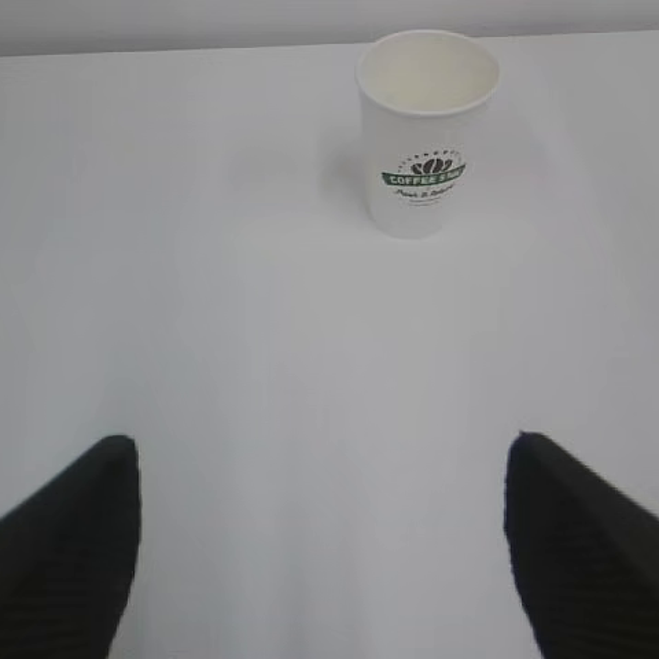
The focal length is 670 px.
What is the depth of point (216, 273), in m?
0.433
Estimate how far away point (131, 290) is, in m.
0.425
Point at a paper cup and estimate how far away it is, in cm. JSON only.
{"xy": [427, 129], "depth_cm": 36.3}
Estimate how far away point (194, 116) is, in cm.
53.9
